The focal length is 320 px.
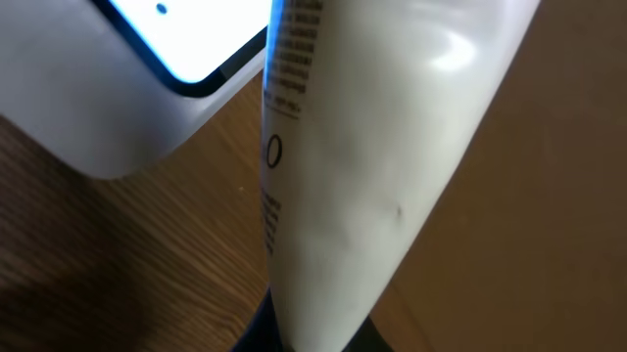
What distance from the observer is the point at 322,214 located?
6.1 cm

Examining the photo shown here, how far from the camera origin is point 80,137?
13.0 cm

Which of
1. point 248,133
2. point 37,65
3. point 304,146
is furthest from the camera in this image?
point 248,133

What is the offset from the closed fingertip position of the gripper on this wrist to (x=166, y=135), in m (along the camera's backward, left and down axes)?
(-0.036, 0.059, -0.051)

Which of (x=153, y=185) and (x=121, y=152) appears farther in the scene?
(x=153, y=185)

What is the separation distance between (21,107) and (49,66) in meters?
0.03

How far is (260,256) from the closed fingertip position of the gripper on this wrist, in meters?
0.14

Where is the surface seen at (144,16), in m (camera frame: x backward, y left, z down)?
(-0.113, 0.059, -0.057)

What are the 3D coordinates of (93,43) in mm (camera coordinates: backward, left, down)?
(-104, 72, -43)

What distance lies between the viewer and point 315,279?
61 mm

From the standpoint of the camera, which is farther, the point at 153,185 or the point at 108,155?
the point at 153,185

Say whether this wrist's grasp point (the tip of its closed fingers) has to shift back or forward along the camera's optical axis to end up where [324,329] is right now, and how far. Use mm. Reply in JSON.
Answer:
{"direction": "back", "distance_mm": 34}

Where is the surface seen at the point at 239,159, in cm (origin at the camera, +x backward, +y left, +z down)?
(-22.8, 5.1, -1.1)

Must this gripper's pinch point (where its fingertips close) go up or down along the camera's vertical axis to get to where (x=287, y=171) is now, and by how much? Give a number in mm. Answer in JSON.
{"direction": "up", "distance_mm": 35}

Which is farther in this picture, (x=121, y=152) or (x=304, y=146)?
(x=121, y=152)

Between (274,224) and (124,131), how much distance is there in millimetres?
95

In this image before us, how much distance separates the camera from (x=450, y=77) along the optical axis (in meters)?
0.06

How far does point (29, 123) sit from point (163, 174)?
0.204 ft

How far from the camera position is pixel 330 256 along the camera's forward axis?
6.1cm

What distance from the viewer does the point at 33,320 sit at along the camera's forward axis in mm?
124

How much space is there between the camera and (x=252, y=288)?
0.22m

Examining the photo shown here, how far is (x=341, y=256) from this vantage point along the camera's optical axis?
0.06 m

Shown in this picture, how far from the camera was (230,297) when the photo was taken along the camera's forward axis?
0.665ft

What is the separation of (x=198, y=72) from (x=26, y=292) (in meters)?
0.11

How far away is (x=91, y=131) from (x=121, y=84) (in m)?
0.03

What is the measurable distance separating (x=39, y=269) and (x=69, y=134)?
0.06 meters

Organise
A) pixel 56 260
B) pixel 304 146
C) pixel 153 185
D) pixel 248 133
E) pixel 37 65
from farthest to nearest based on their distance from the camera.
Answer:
1. pixel 248 133
2. pixel 153 185
3. pixel 56 260
4. pixel 37 65
5. pixel 304 146
